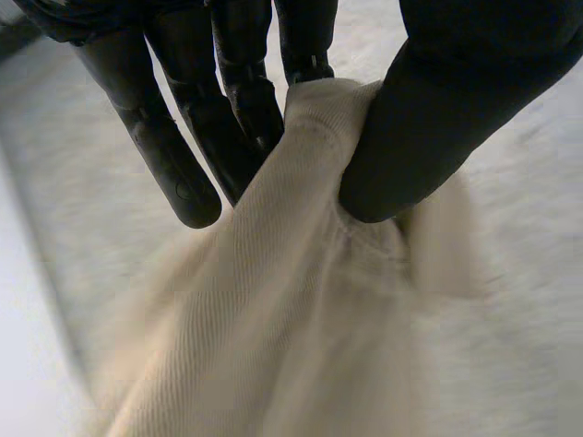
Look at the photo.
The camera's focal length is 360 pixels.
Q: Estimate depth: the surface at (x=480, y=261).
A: 56.2cm
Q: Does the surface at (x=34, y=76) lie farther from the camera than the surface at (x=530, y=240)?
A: Yes
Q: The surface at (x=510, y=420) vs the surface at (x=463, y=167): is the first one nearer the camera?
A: Yes
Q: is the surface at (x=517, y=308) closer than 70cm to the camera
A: Yes
